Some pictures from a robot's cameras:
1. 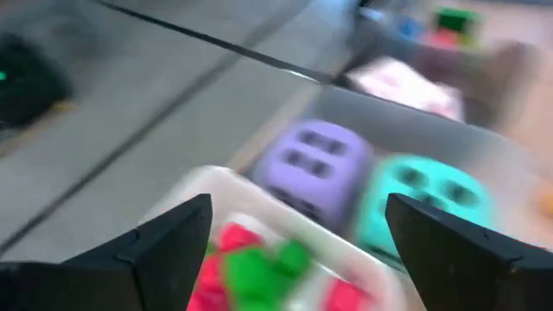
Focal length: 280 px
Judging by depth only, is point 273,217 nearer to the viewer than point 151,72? yes
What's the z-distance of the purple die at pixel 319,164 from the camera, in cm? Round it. 24 cm
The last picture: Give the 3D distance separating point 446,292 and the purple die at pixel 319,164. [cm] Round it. 17 cm
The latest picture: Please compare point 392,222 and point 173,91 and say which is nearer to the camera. point 392,222
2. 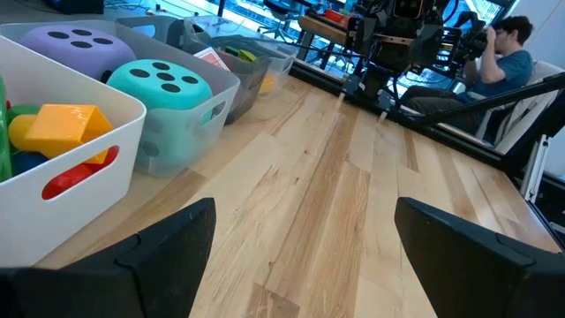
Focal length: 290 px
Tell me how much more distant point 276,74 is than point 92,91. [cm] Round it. 30 cm
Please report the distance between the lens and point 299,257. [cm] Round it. 26 cm
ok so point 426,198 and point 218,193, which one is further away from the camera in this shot point 426,198
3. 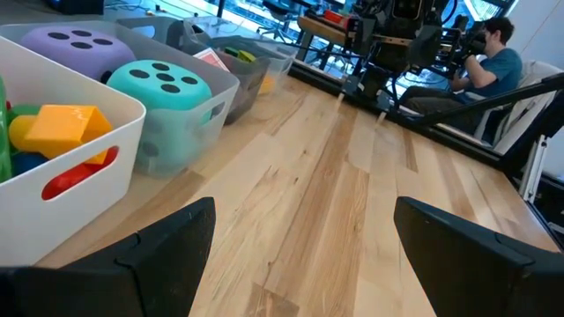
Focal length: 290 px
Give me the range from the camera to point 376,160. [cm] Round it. 48 cm
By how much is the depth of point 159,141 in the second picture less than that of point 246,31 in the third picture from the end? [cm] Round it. 176 cm
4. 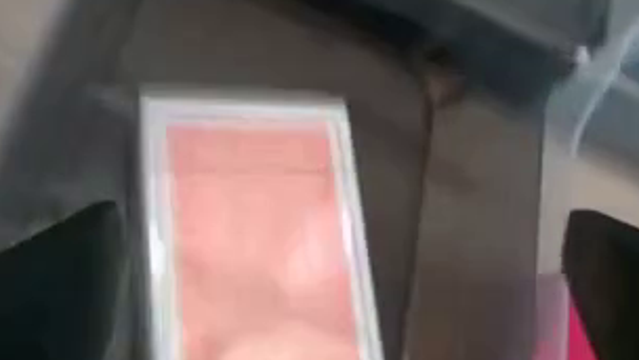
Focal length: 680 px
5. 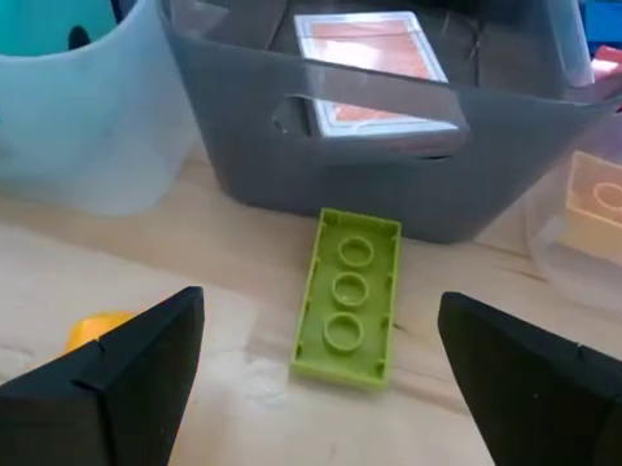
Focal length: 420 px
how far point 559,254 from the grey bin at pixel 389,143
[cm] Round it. 9 cm
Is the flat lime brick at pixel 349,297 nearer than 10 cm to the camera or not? no
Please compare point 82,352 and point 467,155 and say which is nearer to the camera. point 82,352
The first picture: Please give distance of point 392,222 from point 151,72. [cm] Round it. 214 cm
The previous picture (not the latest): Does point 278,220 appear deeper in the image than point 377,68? no
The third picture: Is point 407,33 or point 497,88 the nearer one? point 407,33
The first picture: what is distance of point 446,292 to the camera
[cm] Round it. 8 cm
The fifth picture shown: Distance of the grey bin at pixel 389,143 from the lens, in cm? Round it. 14 cm
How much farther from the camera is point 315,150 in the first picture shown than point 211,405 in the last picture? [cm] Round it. 11 cm
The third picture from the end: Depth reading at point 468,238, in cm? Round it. 7 cm
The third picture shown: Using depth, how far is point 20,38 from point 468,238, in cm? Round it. 37 cm
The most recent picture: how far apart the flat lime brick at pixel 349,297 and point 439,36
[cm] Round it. 19 cm
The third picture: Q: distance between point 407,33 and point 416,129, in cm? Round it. 26 cm
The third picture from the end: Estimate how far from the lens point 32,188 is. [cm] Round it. 15 cm
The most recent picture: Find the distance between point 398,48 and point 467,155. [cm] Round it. 11 cm
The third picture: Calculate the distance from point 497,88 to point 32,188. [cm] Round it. 231 cm
